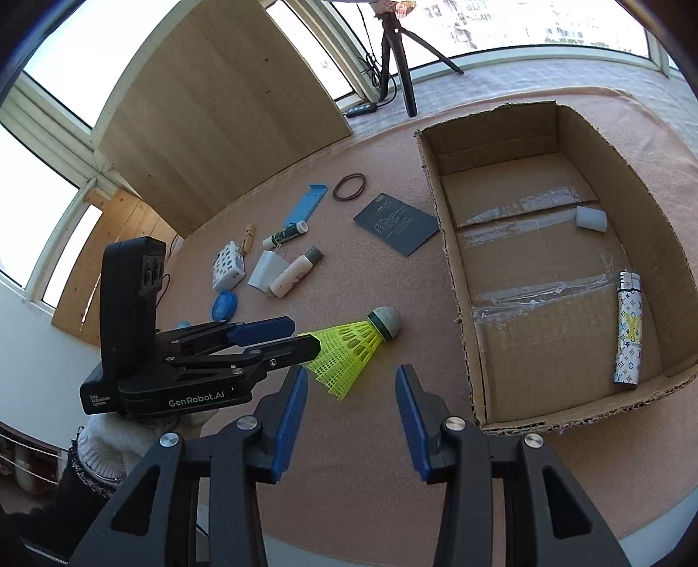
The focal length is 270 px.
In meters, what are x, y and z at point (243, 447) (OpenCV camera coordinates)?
(-0.031, 0.042, 0.065)

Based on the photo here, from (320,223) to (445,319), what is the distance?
210 millimetres

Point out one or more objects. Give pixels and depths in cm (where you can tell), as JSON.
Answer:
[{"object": "shuttlecock", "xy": [349, 344], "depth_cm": 20.8}, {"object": "patterned lighter", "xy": [628, 327]}, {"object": "white cap", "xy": [590, 217]}, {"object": "open cardboard box", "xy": [453, 261], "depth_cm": 16.3}]

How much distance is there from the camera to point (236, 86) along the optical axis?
332 millimetres

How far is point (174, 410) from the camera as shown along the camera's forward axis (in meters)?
0.117

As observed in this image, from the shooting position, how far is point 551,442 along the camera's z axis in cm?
12.6

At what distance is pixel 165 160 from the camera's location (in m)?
0.452

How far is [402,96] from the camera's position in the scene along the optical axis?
40.3 centimetres

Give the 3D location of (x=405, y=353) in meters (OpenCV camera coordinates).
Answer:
(0.044, 0.041, 0.212)

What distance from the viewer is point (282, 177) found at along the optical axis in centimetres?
47.0

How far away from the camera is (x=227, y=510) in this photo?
0.043 metres

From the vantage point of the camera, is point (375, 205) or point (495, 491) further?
point (375, 205)

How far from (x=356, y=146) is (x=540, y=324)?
0.367 m

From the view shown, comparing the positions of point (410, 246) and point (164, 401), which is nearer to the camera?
point (164, 401)

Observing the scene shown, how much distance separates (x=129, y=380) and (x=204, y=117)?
0.516m

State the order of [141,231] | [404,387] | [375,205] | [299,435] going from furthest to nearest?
[141,231] > [375,205] > [299,435] > [404,387]

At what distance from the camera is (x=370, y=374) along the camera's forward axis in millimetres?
220

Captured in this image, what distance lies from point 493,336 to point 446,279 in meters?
0.066
